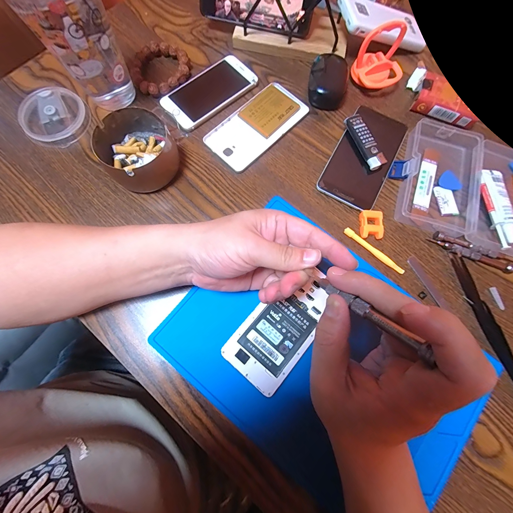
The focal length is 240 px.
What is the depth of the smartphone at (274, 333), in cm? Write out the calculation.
Edge pixels: (324, 275), (243, 376)
Real size across the view ≈ 14.5 cm
Apparent size = √((324 − 243)² + (376 − 275)²) = 129 px
Depth = focal length × real size ÷ apparent size = 240 × 14.5 ÷ 129 = 27.0 cm
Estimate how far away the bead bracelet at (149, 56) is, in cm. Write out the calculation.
Edge pixels: (129, 68), (192, 68)
Real size across the view ≈ 9.0 cm
Apparent size = 192 − 129 = 63 px
Depth = focal length × real size ÷ apparent size = 240 × 9.0 ÷ 63 = 34.3 cm
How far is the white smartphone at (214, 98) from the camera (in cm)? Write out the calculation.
Edge pixels: (173, 117), (246, 66)
Real size across the view ≈ 12.8 cm
Apparent size = √((246 − 173)² + (117 − 66)²) = 89 px
Depth = focal length × real size ÷ apparent size = 240 × 12.8 ÷ 89 = 34.5 cm
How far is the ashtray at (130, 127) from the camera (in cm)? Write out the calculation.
Edge pixels: (111, 112), (164, 187)
Real size across the view ≈ 11.3 cm
Apparent size = √((164 − 111)² + (187 − 112)²) = 92 px
Depth = focal length × real size ÷ apparent size = 240 × 11.3 ÷ 92 = 29.5 cm
